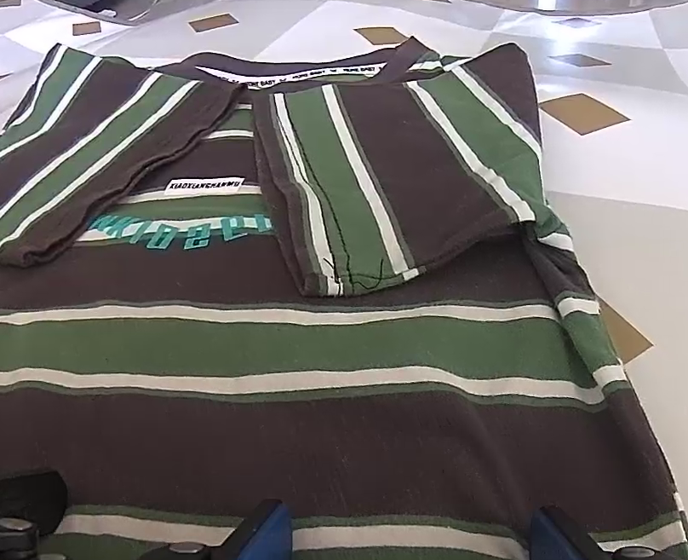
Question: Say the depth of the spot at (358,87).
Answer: 0.355m

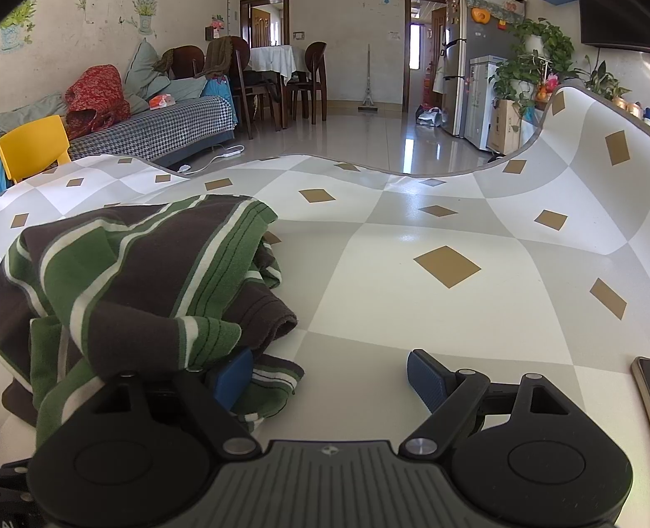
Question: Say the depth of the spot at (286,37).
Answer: 3.727m

